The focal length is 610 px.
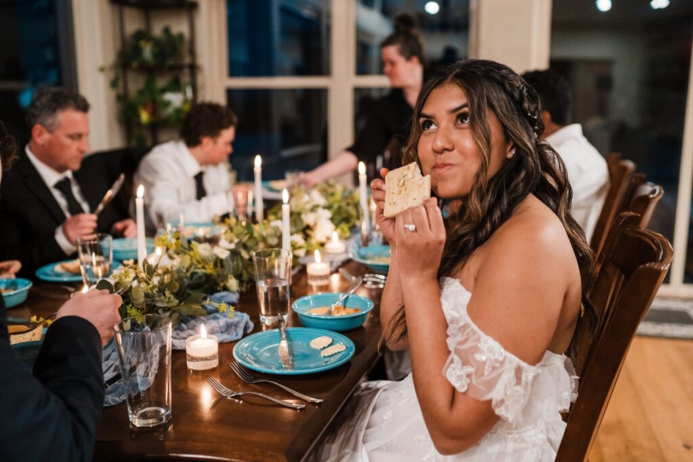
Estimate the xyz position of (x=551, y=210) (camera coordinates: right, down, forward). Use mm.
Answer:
(418, -41, 1233)

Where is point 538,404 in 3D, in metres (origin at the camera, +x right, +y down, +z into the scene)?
(0.37, 0.33, 1.15)

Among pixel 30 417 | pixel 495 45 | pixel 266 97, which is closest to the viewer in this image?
pixel 30 417

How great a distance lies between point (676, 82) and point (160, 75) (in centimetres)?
377

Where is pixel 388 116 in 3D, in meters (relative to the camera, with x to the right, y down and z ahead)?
(0.27, -0.73, 3.85)

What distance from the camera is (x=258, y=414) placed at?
3.48 ft

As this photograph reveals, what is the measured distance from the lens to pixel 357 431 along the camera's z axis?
1.30m

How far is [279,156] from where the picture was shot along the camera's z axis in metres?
5.06

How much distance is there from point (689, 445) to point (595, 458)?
400 mm

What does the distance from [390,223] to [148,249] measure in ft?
3.77

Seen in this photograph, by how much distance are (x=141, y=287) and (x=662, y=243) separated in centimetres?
107

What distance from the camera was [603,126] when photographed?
4.35 meters

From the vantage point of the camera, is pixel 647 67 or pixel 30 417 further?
pixel 647 67

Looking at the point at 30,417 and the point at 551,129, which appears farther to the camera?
the point at 551,129

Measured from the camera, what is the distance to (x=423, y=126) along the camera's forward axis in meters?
1.30

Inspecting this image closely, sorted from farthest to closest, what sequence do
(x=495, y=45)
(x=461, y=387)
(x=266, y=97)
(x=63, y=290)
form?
(x=266, y=97)
(x=495, y=45)
(x=63, y=290)
(x=461, y=387)

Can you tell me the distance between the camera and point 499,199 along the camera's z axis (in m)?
1.24

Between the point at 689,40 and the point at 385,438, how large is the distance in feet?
12.8

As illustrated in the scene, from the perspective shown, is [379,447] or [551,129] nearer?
[379,447]

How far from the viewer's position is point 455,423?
103 cm

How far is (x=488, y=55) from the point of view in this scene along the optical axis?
4230mm

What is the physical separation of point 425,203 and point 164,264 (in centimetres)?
83

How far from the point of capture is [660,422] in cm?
257
